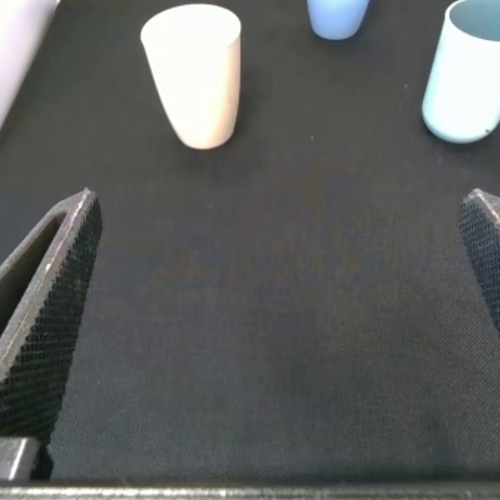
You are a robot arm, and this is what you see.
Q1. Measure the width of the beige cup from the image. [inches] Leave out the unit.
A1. 2.8

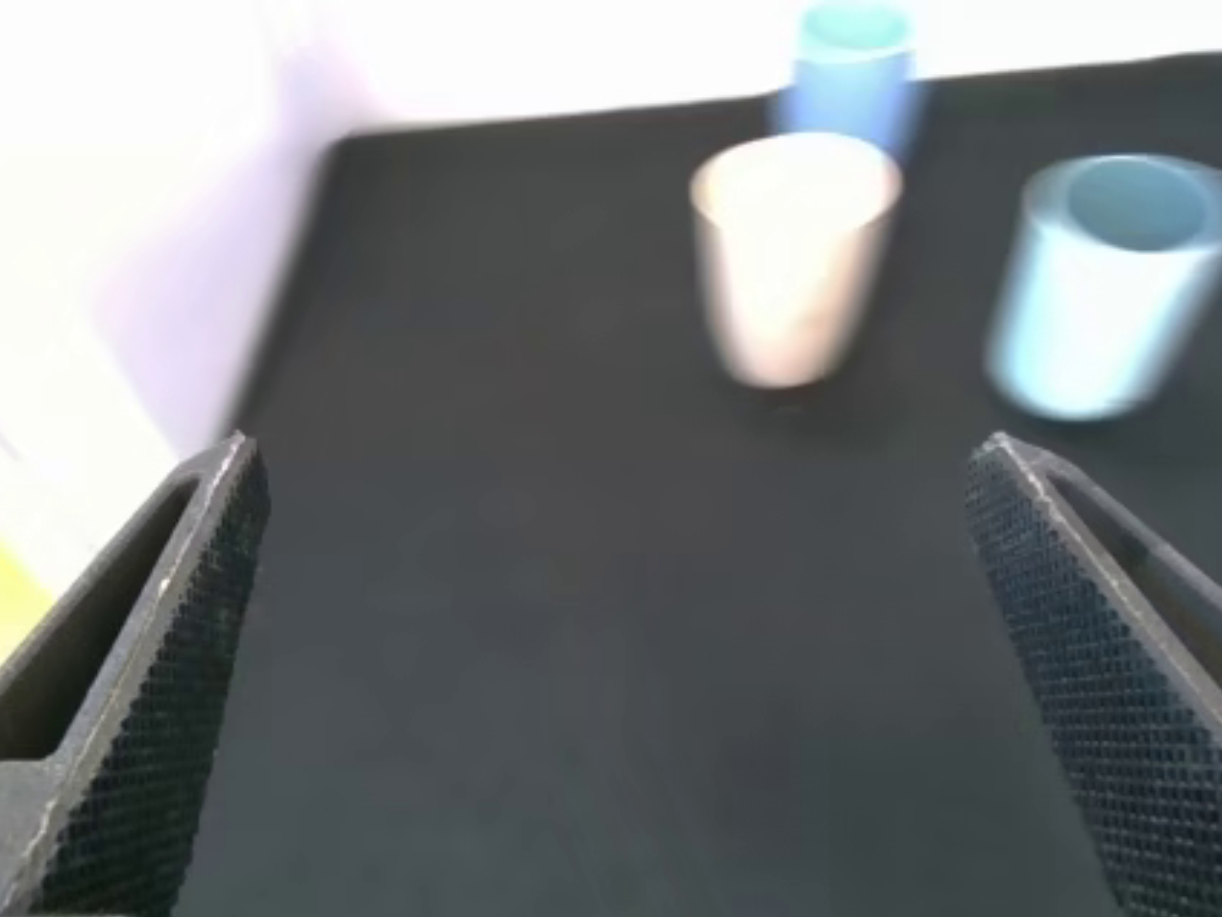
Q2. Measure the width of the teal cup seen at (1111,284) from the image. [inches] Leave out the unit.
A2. 3.1

